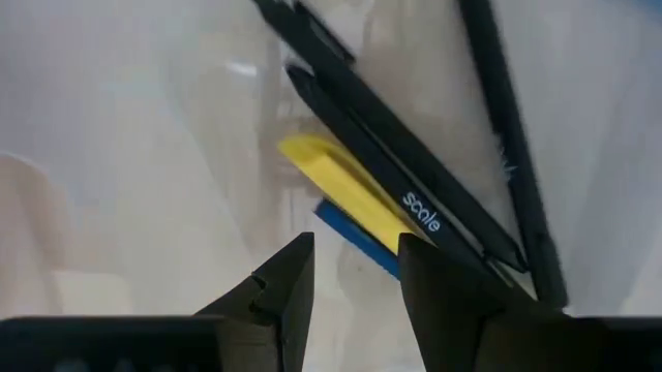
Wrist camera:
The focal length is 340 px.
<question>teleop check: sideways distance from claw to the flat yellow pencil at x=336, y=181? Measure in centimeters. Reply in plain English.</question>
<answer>For the flat yellow pencil at x=336, y=181: 0.7 centimetres to the left.</answer>
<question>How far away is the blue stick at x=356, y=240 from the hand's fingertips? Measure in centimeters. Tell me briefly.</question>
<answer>Roughly 2.7 centimetres.</answer>
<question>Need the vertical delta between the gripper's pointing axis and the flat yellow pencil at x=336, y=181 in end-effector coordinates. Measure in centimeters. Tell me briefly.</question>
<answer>Should be 1.4 centimetres up.</answer>
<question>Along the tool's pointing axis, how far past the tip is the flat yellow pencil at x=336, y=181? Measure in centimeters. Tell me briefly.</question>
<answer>The flat yellow pencil at x=336, y=181: 2.2 centimetres.</answer>
